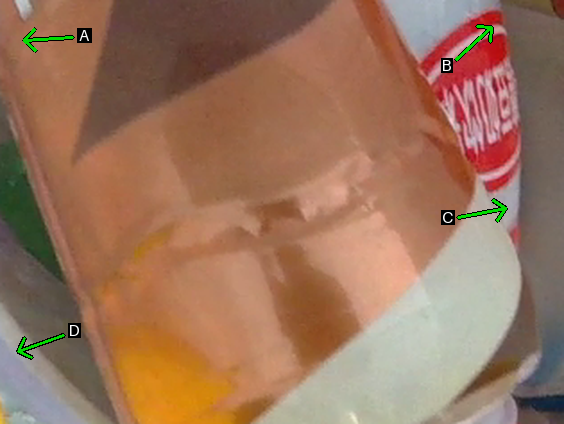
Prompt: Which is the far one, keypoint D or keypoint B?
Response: keypoint B

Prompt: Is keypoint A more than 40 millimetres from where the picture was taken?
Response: Yes.

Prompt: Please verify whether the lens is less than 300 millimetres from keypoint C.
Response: Yes.

